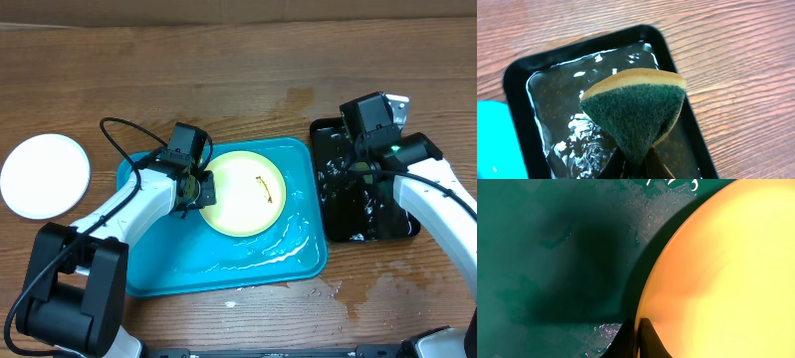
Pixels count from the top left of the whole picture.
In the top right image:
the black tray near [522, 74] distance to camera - 188 mm
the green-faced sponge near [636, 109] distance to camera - 73 mm
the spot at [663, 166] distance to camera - 63 mm
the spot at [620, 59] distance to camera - 223 mm
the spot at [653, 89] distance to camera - 74 mm
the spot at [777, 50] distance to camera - 268 mm
